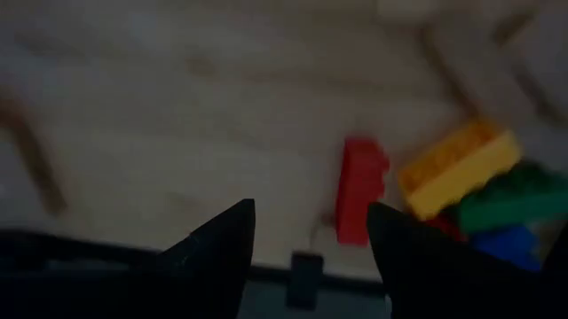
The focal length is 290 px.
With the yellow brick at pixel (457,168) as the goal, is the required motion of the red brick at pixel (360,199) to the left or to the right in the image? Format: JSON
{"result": "right"}
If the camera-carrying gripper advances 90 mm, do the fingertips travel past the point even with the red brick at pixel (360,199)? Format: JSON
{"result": true}
